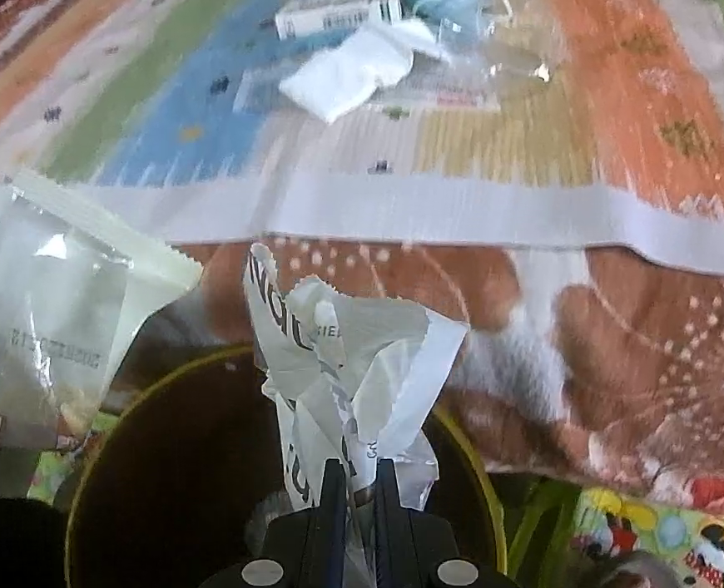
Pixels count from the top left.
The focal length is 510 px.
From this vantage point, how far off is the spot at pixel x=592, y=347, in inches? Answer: About 9.2 in.
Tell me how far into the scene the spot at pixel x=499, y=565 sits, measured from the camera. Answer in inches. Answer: The spot at pixel x=499, y=565 sits about 8.0 in away.
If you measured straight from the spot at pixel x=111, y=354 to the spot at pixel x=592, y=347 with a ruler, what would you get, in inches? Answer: It's about 8.4 in.
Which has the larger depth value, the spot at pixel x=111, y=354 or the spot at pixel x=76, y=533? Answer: Probably the spot at pixel x=76, y=533.
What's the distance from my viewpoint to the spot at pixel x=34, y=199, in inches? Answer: I'd estimate 4.3 in.
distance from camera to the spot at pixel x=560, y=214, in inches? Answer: Estimated at 9.4 in.
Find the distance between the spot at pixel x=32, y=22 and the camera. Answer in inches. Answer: It's 26.6 in away.
